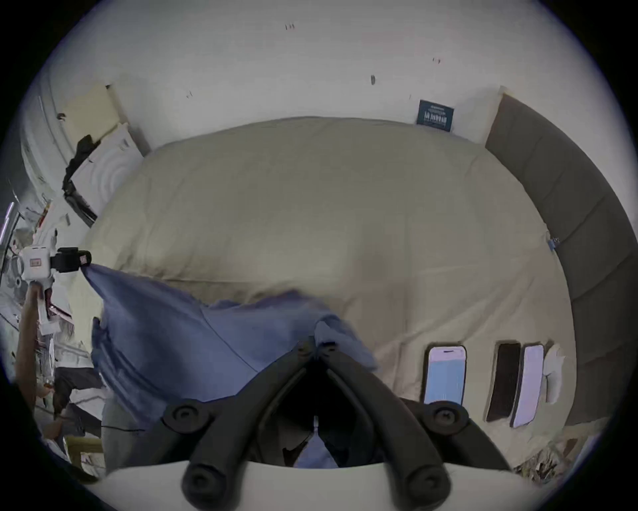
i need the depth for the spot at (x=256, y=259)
31.9 cm
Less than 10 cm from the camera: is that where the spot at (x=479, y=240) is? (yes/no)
no
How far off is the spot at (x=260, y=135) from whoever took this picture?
63.1 cm
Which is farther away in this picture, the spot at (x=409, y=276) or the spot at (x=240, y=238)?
the spot at (x=240, y=238)
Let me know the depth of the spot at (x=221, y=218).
38.1 cm
